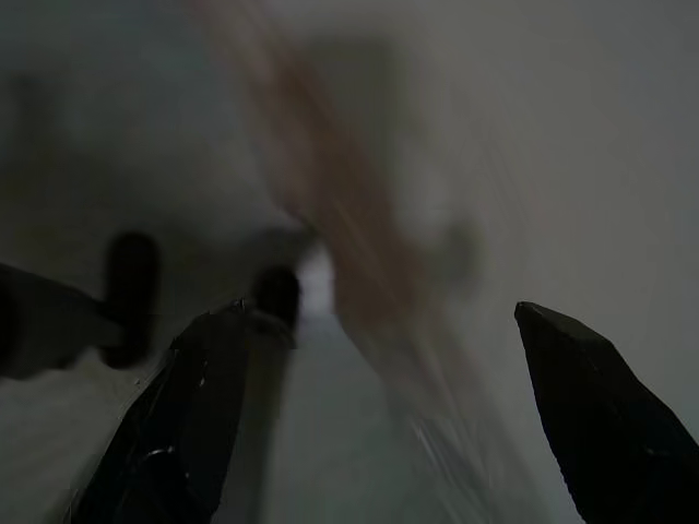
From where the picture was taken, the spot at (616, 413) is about 0.073 m away.
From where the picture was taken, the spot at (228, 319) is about 0.097 m away.
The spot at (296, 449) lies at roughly 0.450 m from the camera.
